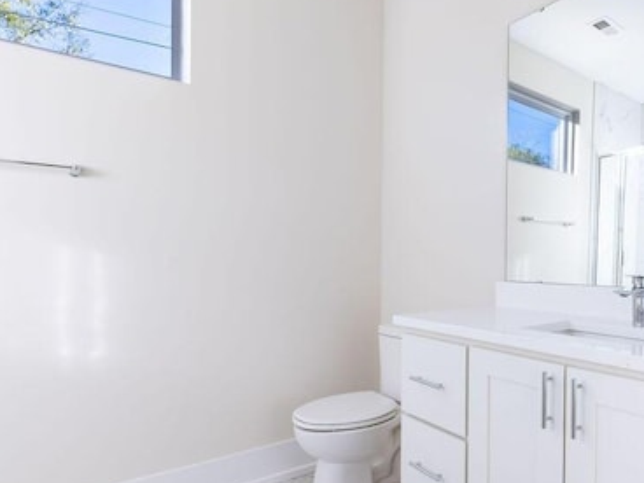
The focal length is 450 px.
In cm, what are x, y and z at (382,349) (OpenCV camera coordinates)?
(29, 51, 208)

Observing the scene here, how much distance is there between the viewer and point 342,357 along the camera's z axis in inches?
91.0

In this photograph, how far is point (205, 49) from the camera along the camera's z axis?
6.67 feet

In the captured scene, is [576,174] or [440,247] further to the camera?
[440,247]

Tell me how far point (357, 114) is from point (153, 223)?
114 centimetres

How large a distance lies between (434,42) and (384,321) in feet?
4.63

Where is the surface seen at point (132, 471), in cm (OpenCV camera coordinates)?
(-71, 89, 184)

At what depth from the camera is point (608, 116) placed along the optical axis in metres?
1.42

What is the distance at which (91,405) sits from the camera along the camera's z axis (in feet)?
5.87

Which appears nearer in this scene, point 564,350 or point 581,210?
point 564,350

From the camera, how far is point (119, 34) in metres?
1.99

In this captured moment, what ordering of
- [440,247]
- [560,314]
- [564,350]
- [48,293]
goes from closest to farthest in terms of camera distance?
[564,350] → [560,314] → [48,293] → [440,247]

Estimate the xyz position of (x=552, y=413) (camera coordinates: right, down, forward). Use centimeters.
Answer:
(53, 40, 96)

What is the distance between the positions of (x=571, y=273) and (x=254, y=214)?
4.41ft

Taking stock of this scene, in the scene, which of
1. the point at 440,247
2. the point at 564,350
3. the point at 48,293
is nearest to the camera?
the point at 564,350

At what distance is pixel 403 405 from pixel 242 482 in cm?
99

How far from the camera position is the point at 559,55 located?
157 cm

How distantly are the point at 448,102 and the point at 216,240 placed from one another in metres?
1.20

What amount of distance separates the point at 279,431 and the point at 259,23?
6.11 ft

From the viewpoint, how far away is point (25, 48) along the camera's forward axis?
1.74 metres

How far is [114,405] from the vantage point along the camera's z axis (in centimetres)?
183

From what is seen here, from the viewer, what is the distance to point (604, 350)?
2.84ft

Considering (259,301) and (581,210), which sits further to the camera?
(259,301)
